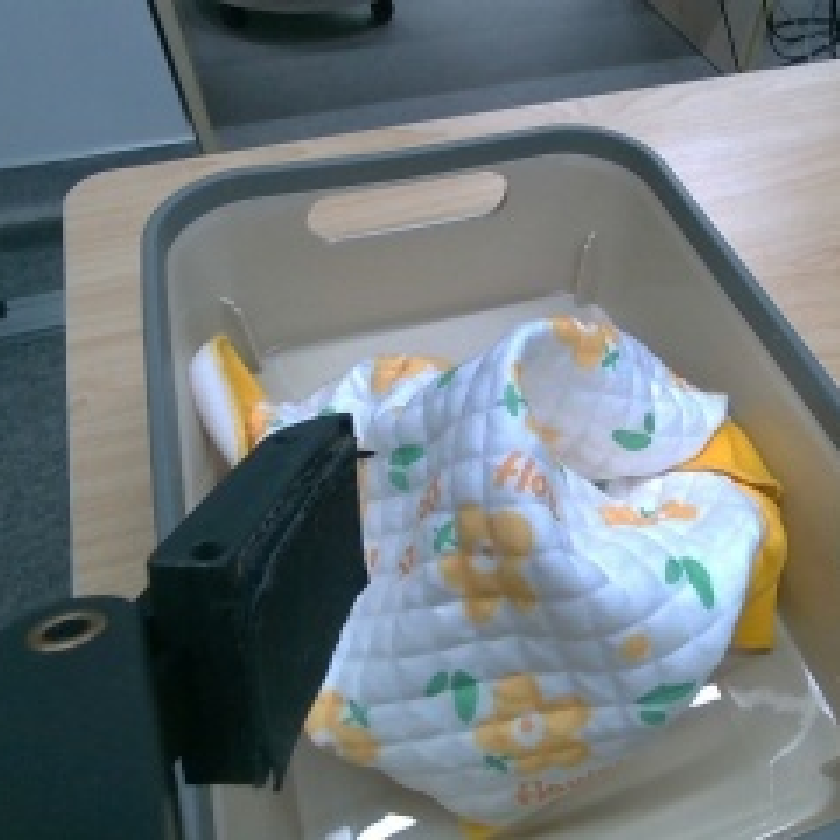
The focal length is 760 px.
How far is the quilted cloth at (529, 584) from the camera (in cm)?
19.8
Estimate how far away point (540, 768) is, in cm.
19.4
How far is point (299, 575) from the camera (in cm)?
7.9
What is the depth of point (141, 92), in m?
1.25
